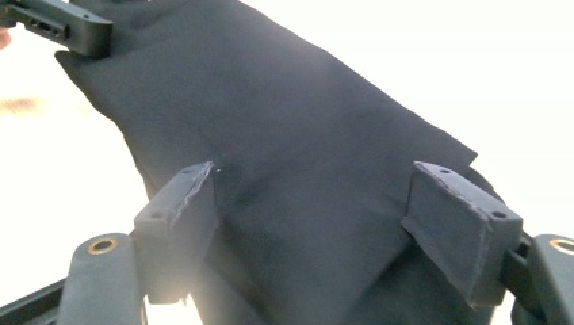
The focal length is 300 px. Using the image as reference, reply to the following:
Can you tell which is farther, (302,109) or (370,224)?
(302,109)

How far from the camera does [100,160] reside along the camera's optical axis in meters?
0.206

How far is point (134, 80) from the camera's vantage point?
0.614 feet

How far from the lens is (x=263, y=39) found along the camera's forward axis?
20.7cm

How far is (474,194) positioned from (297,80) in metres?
0.133

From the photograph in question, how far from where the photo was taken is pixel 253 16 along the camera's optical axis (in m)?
0.216

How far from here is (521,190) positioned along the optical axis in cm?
15.8

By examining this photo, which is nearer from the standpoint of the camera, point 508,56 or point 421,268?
point 421,268

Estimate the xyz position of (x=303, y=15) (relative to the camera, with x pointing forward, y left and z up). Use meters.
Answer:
(0.288, -0.017, 0.144)

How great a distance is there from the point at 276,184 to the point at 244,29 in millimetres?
125

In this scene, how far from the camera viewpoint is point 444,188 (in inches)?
3.33

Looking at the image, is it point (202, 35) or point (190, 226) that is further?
point (202, 35)

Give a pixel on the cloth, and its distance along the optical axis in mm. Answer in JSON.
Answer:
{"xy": [284, 156], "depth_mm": 162}

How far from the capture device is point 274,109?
17.9cm

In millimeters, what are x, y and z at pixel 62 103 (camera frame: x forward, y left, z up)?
(249, 190, 50)

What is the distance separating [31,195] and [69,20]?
0.384ft

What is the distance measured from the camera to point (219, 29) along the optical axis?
0.208m

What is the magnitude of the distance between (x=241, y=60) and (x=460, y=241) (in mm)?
169
